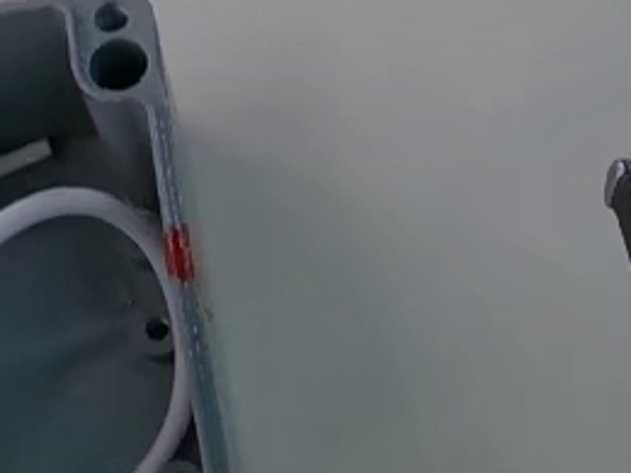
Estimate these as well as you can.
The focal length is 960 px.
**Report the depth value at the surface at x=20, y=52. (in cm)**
Roughly 12.4 cm from the viewpoint.

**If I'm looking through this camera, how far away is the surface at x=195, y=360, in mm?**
Looks like 113 mm.

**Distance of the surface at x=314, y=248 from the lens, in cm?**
Depth: 15.1 cm.

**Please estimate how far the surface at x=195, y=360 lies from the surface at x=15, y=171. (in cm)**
Just about 5.5 cm.

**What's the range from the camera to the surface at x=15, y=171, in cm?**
14.9 cm, roughly.

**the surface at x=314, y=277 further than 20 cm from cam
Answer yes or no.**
No.

